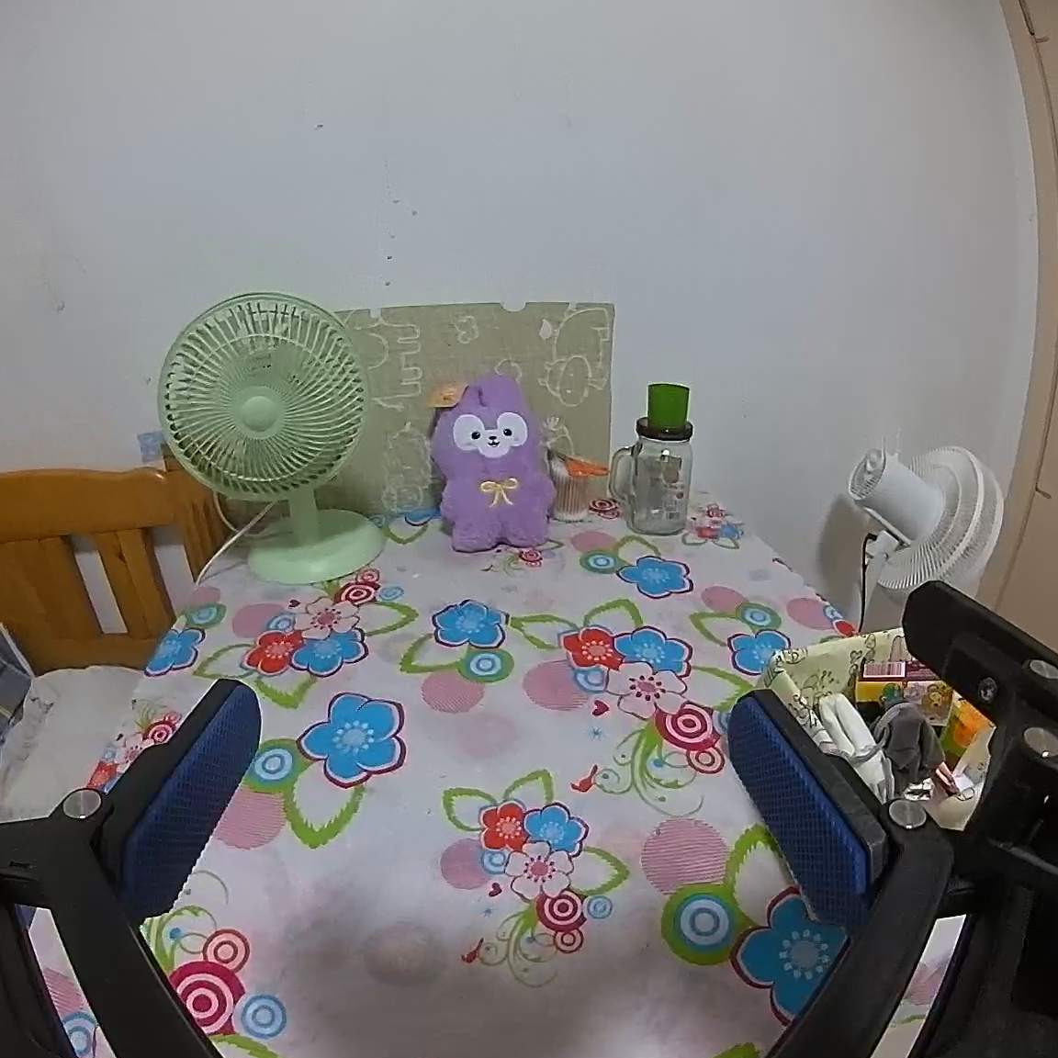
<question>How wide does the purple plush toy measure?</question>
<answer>12.8 cm.</answer>
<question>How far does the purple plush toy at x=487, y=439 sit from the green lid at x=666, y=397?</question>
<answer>22.6 cm.</answer>
